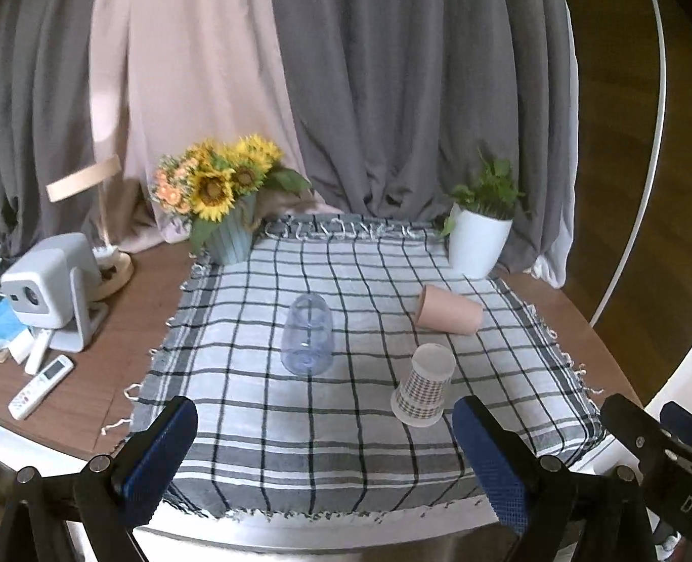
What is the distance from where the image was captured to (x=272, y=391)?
0.39 meters

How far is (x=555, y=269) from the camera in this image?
69.2 cm

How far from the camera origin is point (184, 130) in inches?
22.71

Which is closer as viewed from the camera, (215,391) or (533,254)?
(215,391)

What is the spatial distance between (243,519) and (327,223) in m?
0.67

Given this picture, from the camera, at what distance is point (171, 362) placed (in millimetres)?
412

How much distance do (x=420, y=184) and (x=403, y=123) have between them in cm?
15.4

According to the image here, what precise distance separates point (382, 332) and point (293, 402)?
19.6cm

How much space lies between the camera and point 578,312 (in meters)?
0.61

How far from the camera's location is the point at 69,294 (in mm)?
367

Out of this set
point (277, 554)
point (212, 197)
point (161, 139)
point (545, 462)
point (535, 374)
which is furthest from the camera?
point (277, 554)

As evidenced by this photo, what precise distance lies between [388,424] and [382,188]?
56.3 cm

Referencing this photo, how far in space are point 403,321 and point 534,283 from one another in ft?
1.39

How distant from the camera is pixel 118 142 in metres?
0.57

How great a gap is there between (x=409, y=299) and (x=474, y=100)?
0.49 metres

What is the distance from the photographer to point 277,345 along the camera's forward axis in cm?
46.7

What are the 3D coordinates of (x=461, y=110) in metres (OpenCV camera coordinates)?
(0.274, -0.406, 0.618)

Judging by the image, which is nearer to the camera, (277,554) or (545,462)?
(545,462)

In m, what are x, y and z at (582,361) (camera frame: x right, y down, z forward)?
(0.475, 0.143, 0.469)

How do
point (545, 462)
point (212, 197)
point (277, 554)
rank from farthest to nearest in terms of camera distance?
point (277, 554), point (212, 197), point (545, 462)

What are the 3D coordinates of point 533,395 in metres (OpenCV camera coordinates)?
(0.301, 0.171, 0.403)

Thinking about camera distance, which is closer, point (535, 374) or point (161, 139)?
point (535, 374)

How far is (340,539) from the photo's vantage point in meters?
0.44
